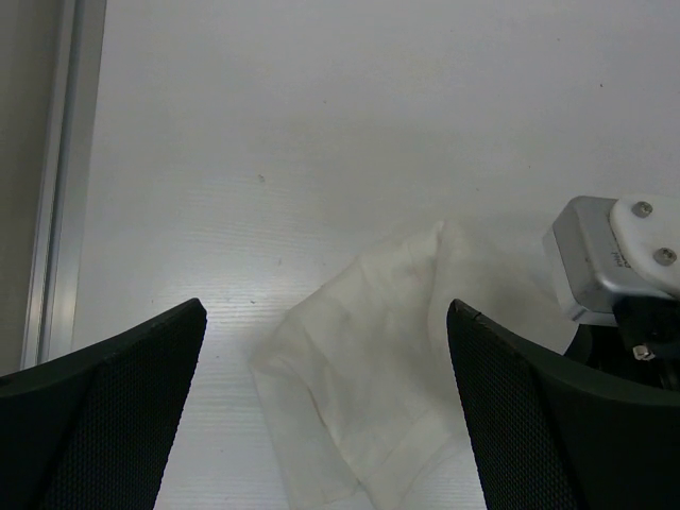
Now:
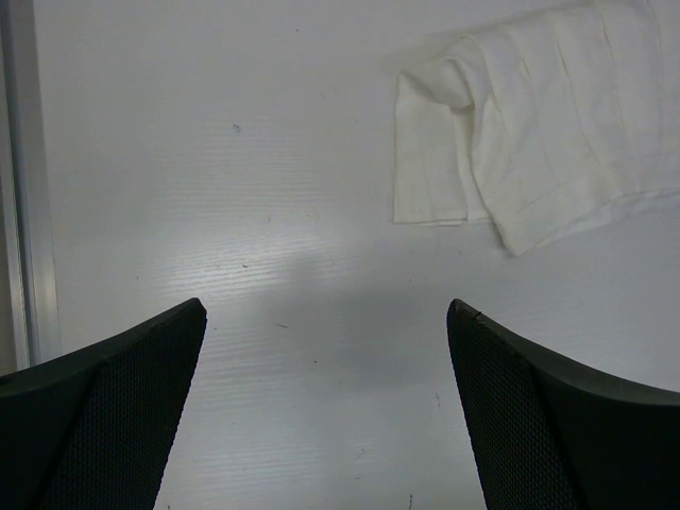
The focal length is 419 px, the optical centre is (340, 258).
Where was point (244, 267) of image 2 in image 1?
[252, 302]
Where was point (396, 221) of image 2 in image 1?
[394, 276]
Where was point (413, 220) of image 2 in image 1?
[409, 277]
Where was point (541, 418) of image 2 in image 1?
on the gripper
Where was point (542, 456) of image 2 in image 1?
on the gripper
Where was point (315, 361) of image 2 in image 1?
[306, 398]
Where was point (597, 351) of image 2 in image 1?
hidden
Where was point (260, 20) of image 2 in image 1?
[293, 90]
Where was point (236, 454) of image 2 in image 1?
[220, 481]
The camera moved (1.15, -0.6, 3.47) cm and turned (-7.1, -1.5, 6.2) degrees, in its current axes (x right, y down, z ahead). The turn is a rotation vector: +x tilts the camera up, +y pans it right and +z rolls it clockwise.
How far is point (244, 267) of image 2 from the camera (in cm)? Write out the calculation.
In image 1: (252, 302)
Lens distortion: small
Without the rotation = (252, 302) rotated by (7.1, 1.5, -6.2) degrees = (266, 258)
Parallax in x = 266 − 244 = 22 px
Pixels from centre = 266 − 340 = -74 px
Depth = (focal length × move right − pixels from centre × move ahead) ÷ parallax = (419 × 1.15 − (-74) × 3.47) ÷ 22 = (481.85 − (-256.78)) ÷ 22 = 738.63 ÷ 22 = 33.6 cm
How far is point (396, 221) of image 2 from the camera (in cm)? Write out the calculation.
In image 1: (394, 276)
Lens distortion: small
Without the rotation = (394, 276) rotated by (7.1, 1.5, -6.2) degrees = (404, 217)
Parallax in x = 404 − 396 = 8 px, too small to triangulate
Depth by eye ≈ 35.9 cm
